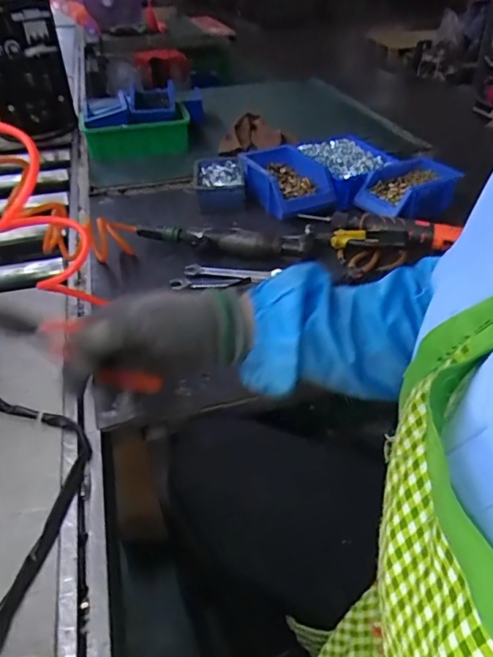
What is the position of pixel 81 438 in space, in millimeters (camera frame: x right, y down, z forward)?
(-178, 119, 537)

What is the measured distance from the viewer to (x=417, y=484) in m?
0.239

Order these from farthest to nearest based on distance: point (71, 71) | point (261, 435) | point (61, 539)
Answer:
point (71, 71), point (261, 435), point (61, 539)

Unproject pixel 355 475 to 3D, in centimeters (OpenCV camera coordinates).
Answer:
(11.8, 15.9, 53.9)

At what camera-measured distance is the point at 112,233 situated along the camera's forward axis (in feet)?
2.582

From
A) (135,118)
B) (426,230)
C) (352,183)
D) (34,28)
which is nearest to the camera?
(426,230)

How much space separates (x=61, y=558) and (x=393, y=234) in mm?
633

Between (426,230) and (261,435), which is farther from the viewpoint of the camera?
(426,230)

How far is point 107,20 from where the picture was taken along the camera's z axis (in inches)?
91.38

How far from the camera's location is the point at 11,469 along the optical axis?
506 millimetres

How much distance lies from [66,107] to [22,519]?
4.105ft

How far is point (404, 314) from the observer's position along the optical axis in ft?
1.374

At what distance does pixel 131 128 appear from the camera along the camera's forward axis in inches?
44.07

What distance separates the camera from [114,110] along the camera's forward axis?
114.6 centimetres

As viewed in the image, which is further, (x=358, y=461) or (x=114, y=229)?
(x=114, y=229)

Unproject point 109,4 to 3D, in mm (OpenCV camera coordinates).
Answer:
(-655, -1546, 2381)

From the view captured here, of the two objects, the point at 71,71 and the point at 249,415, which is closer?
the point at 249,415

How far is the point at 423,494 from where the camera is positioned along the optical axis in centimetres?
23.3

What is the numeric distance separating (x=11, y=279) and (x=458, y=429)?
812mm

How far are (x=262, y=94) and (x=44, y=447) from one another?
109.0cm

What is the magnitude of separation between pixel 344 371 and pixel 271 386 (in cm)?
6.7

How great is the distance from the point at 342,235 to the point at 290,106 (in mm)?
624

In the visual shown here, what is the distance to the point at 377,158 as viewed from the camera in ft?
3.115
